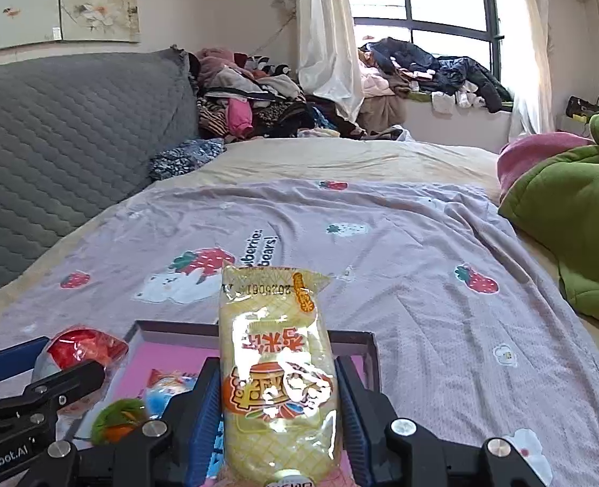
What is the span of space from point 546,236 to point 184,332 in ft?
2.127

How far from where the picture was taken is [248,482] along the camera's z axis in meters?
0.079

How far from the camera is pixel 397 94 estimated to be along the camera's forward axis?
7.652 ft

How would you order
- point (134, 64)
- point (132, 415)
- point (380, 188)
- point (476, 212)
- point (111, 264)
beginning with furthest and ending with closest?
point (134, 64)
point (380, 188)
point (476, 212)
point (111, 264)
point (132, 415)

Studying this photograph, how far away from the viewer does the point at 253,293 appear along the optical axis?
0.124 meters

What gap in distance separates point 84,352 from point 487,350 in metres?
0.404

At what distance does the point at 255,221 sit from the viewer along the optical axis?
680mm

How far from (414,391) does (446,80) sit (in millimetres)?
2697

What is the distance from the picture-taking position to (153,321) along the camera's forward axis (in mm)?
383

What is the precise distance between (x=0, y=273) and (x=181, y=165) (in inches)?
30.71

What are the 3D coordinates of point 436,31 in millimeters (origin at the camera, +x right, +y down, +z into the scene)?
(1352, -2108, 2516)

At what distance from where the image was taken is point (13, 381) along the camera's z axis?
29.8cm

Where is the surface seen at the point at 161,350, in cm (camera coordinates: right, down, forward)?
(-17.3, 13.2, 37.0)

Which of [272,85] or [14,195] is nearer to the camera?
[14,195]

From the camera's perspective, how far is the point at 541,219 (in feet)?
1.683

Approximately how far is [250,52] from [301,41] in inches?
17.77

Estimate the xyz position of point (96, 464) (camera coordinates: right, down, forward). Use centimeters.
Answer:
(-5.0, 5.3, 5.6)

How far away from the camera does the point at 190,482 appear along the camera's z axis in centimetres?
5.8

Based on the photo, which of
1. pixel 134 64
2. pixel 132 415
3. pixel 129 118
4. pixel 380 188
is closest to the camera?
pixel 132 415

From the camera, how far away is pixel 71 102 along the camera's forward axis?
0.810 m

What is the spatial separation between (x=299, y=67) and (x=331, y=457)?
2.472m

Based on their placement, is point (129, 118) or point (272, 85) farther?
point (272, 85)
